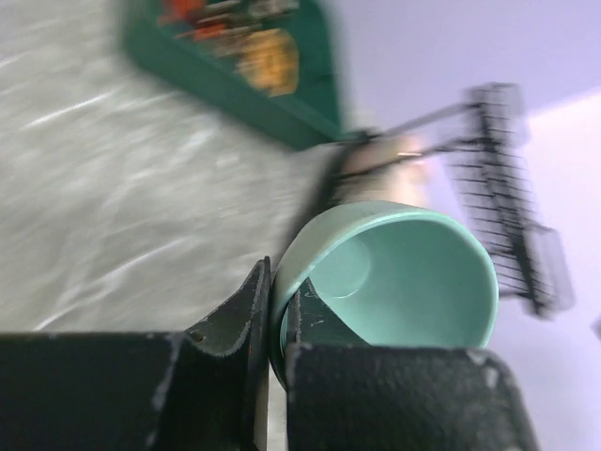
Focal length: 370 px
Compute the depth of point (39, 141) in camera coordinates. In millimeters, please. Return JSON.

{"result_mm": 282}

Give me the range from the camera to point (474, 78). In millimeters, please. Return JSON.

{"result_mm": 733}

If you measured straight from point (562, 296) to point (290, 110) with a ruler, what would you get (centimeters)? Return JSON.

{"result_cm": 65.4}

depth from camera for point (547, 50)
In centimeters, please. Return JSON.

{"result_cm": 67.0}

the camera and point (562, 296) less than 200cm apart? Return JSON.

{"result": true}

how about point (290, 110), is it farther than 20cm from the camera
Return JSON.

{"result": true}

